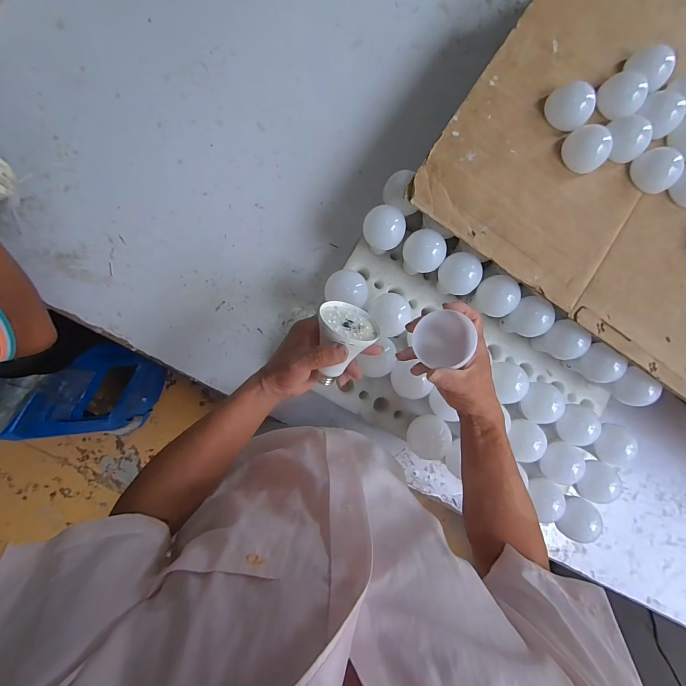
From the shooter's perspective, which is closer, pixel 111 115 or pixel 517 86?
pixel 517 86

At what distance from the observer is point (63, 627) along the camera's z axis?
21.9 cm

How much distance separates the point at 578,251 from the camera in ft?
1.696

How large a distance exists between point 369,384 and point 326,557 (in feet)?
1.103

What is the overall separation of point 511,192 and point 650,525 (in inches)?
30.16

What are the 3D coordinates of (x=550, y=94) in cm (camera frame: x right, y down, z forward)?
(31.7, -38.1, 51.7)

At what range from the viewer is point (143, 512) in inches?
13.41

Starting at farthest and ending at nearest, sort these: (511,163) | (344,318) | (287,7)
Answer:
(287,7) > (511,163) > (344,318)

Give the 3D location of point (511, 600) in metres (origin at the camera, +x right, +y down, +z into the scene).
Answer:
(0.161, 0.248, 0.325)

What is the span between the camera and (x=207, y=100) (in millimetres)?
645

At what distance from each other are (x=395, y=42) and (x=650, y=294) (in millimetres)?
687

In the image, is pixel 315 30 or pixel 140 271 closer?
pixel 140 271

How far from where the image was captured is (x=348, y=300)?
1.641 feet

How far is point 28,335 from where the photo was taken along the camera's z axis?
0.444 meters

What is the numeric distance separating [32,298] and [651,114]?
95.2 centimetres

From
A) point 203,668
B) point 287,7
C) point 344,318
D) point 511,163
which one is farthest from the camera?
point 287,7

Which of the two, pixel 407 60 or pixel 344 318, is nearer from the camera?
pixel 344 318

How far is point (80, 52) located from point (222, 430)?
0.761 metres

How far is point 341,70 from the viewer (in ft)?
2.283

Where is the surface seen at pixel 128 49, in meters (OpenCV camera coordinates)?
(-0.403, -0.552, 0.632)

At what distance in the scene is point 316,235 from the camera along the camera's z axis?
0.658 meters

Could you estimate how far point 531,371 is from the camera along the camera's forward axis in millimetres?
628

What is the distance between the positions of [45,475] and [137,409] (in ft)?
1.701
